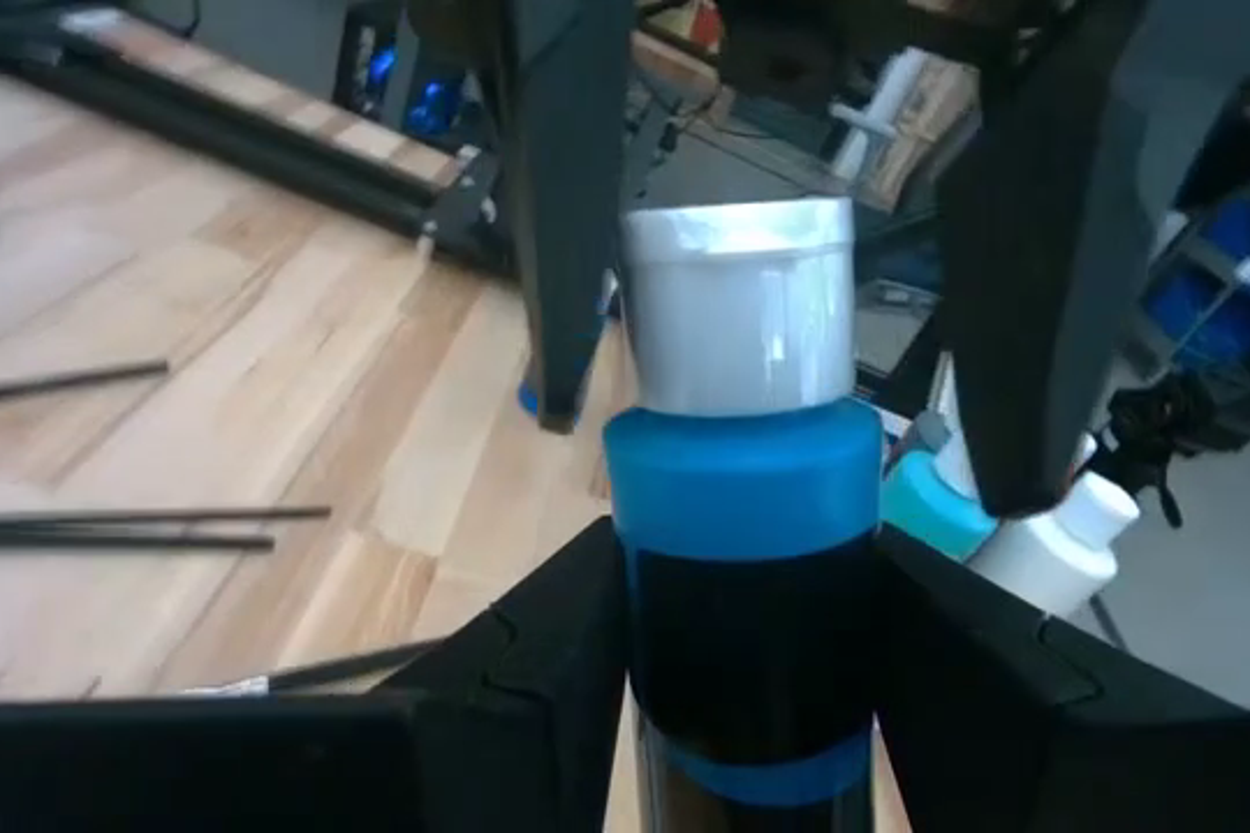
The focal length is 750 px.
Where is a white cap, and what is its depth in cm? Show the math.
Position in the image: (1093, 517)
Opposite edges: (1076, 537), (1116, 487)
Size in pixels = √((1116 - 1076)² + (537 - 487)²) = 64 px
Actual size ≈ 2.9 cm
Distance = focal length × actual size / size in pixels = 750 × 2.9 / 64 = 34.0 cm
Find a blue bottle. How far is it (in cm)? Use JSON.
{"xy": [929, 494], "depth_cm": 31.8}
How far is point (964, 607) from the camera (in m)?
0.077
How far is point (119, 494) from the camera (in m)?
0.316
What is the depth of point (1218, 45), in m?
0.091
